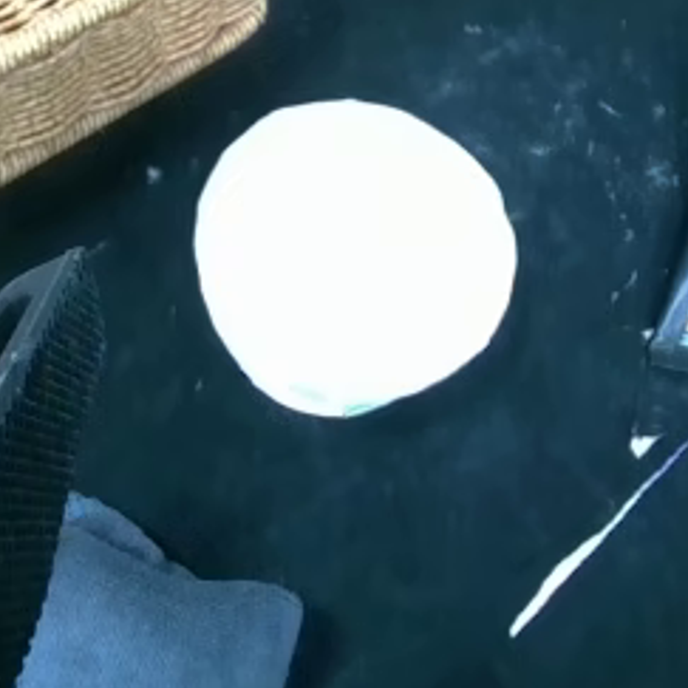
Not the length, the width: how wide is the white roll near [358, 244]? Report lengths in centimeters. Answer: roughly 10.5 cm
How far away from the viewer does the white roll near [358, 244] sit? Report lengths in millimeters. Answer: roughly 294 mm
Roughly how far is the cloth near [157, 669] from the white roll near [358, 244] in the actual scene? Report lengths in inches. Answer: roughly 5.4 in
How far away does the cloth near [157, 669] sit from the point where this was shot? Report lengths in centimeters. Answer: roughly 23.4 cm
